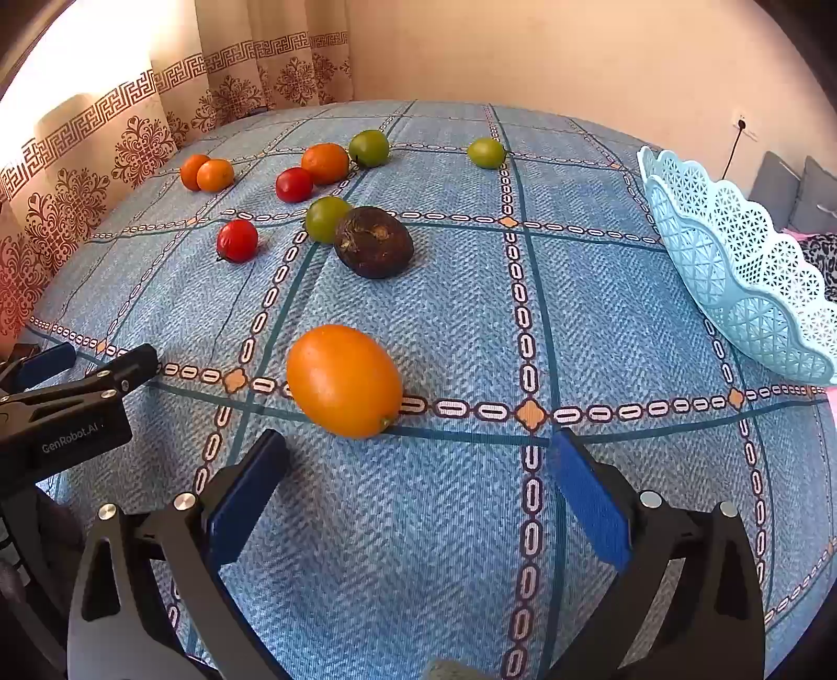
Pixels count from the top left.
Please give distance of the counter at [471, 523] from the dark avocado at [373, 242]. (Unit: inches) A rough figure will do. 5 in
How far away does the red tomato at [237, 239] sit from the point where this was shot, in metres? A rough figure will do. 0.17 m
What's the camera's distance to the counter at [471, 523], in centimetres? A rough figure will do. 10 cm
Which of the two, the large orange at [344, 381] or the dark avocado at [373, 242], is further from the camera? The dark avocado
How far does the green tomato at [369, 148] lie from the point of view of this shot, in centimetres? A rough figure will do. 23 cm
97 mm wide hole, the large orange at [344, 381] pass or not Yes
